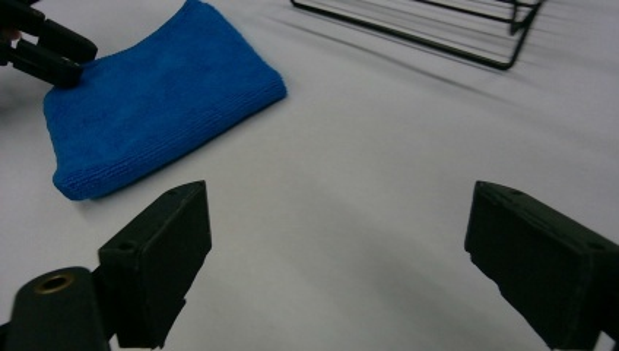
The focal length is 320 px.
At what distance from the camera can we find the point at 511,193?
0.277 ft

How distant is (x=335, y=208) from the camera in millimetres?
170

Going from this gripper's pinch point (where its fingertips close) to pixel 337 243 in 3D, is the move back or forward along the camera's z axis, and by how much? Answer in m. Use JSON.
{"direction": "forward", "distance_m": 0.046}

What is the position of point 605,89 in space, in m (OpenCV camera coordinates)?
(0.171, -0.049, 0.182)

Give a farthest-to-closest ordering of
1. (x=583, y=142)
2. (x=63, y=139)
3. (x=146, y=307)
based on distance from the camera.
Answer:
(x=63, y=139) → (x=583, y=142) → (x=146, y=307)

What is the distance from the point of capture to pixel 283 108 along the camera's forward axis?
0.222m

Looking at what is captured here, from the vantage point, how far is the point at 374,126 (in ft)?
0.649

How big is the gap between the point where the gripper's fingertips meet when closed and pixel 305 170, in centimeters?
7.7

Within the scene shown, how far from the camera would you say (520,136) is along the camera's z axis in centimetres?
17.4

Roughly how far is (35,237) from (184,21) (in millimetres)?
205

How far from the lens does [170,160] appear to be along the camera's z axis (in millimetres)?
209

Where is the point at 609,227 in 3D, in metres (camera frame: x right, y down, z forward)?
(0.133, 0.023, 0.140)

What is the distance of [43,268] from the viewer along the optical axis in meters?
0.182

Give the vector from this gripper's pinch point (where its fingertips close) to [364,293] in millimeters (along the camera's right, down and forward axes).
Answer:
(16, 47, 31)

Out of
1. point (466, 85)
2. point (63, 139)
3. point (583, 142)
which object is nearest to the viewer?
point (583, 142)

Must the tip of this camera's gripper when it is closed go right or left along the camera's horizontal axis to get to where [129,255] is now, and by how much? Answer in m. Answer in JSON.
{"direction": "left", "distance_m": 0.044}

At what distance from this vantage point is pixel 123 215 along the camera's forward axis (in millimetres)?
194

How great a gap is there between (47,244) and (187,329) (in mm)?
115

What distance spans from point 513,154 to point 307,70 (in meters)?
0.148

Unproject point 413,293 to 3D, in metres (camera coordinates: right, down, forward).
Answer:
(0.046, 0.052, 0.139)

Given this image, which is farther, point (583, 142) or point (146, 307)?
point (583, 142)

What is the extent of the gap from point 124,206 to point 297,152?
0.371ft

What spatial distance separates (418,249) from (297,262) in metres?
0.059

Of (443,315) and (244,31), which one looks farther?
(244,31)

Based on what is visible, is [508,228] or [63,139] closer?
[508,228]

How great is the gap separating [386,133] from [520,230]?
4.85 inches

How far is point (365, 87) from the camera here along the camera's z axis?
0.219 m
